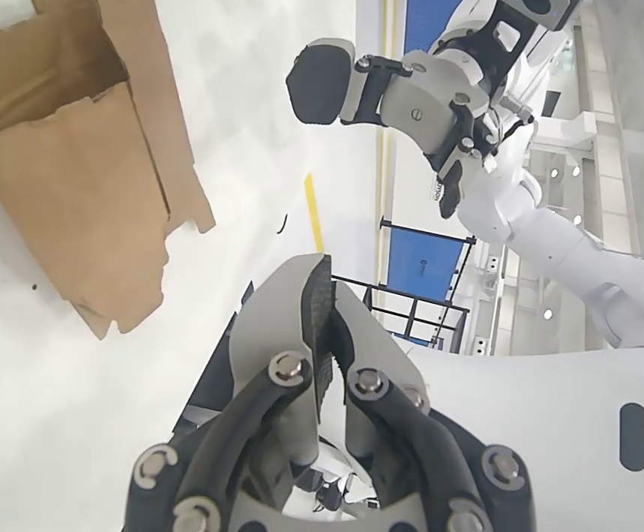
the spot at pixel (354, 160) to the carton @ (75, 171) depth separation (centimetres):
263
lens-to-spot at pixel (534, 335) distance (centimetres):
492
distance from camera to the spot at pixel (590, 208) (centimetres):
499
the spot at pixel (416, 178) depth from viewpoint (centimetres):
381
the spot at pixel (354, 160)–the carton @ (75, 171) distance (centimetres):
276
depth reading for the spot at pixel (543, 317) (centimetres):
490
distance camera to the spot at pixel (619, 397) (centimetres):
36
